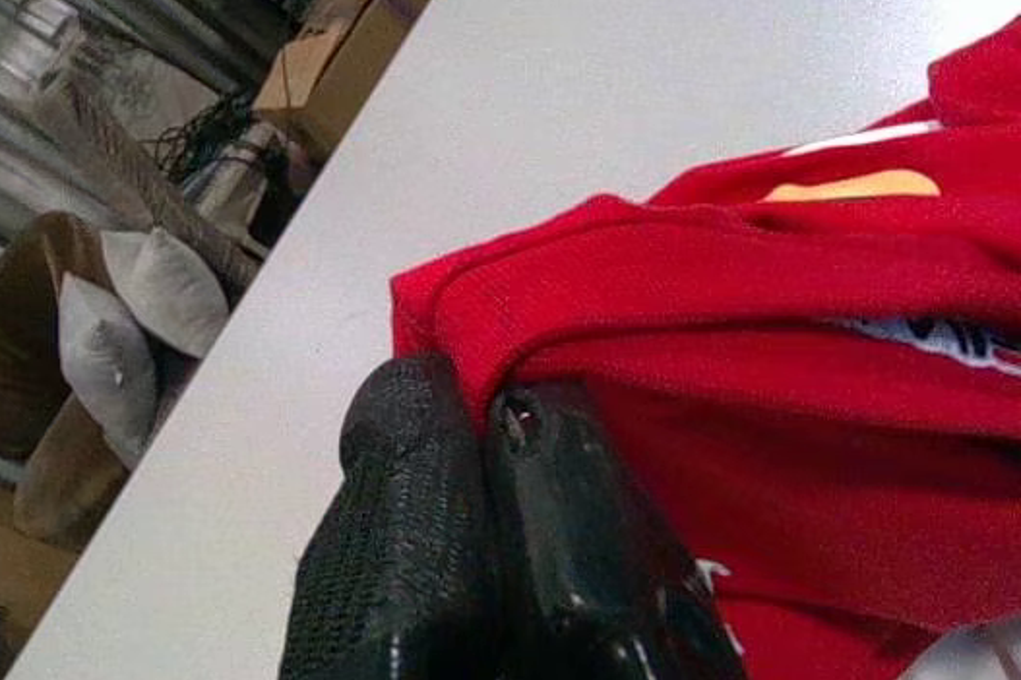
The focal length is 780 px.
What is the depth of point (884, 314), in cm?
10.2
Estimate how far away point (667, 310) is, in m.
0.094
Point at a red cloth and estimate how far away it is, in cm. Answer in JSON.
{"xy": [824, 458], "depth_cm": 10.9}
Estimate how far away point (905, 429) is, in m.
0.108
